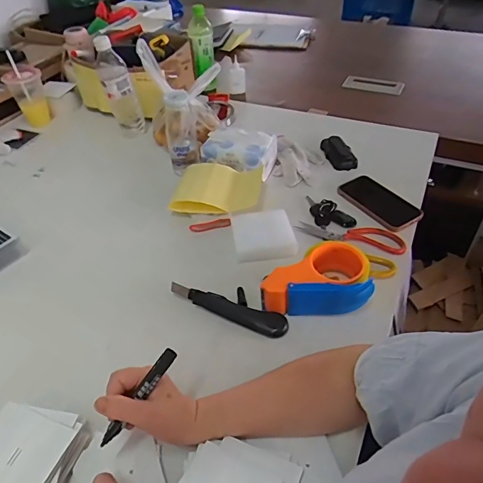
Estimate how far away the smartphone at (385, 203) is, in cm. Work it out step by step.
Edge pixels: (346, 182), (412, 224)
True span parallel to the image plane ≈ 14.8 cm
Apparent span = √((412 − 346)² + (224 − 182)²) = 78 px
Focal length ≈ 420 px
Depth = focal length × true span / apparent span = 420 × 14.8 / 78 = 79.7 cm
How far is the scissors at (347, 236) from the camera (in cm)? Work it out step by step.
Edge pixels: (294, 226), (406, 249)
True span parallel to the image plane ≈ 19.7 cm
Apparent span = √((406 − 294)² + (249 − 226)²) = 114 px
Depth = focal length × true span / apparent span = 420 × 19.7 / 114 = 72.6 cm
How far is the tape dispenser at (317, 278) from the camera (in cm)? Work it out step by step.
Edge pixels: (260, 287), (374, 284)
True span parallel to the image plane ≈ 16.9 cm
Apparent span = √((374 − 260)² + (287 − 284)²) = 114 px
Depth = focal length × true span / apparent span = 420 × 16.9 / 114 = 62.3 cm
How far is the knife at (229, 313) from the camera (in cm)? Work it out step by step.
Edge pixels: (172, 282), (284, 334)
True span parallel to the image plane ≈ 18.5 cm
Apparent span = √((284 − 172)² + (334 − 282)²) = 123 px
Depth = focal length × true span / apparent span = 420 × 18.5 / 123 = 63.2 cm
